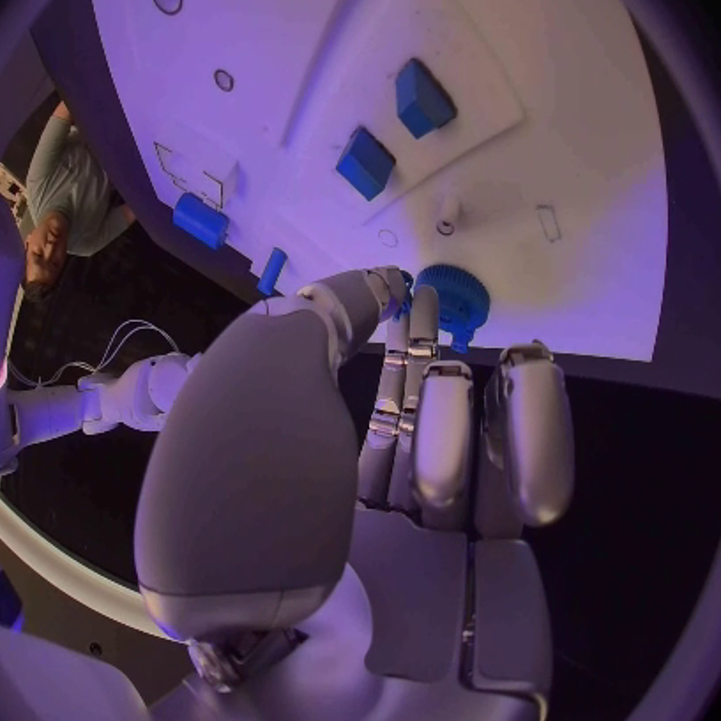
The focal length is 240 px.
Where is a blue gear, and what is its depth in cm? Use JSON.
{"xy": [463, 301], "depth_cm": 15.2}
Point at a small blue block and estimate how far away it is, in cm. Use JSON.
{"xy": [363, 163], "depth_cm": 8.8}
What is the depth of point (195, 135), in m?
0.130
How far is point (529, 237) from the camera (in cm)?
9.5
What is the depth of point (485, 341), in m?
0.207
